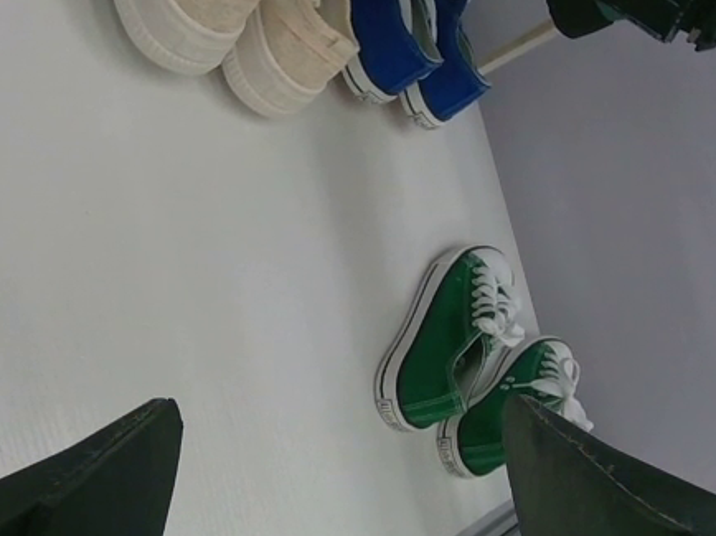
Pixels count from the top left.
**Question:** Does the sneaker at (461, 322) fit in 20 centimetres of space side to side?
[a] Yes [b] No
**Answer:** [a]

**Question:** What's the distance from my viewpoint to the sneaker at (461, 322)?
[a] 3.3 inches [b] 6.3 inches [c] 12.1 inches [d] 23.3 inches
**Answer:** [d]

